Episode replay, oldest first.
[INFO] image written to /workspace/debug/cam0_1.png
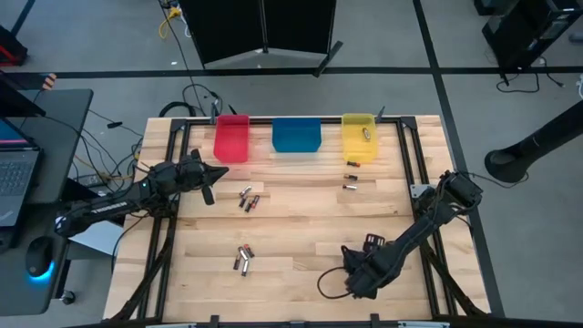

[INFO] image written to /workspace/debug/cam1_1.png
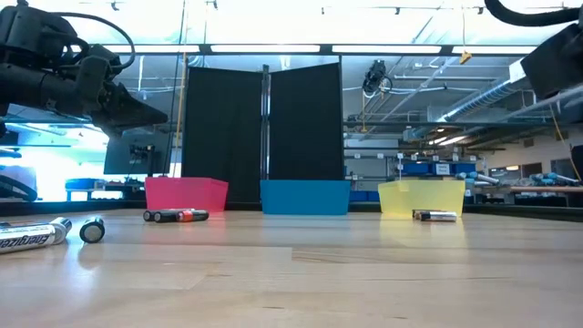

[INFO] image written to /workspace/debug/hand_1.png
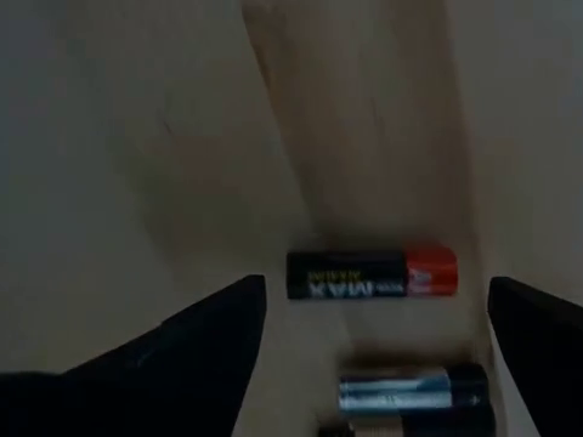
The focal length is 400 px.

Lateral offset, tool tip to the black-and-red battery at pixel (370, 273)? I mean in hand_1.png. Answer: 0.003 meters left
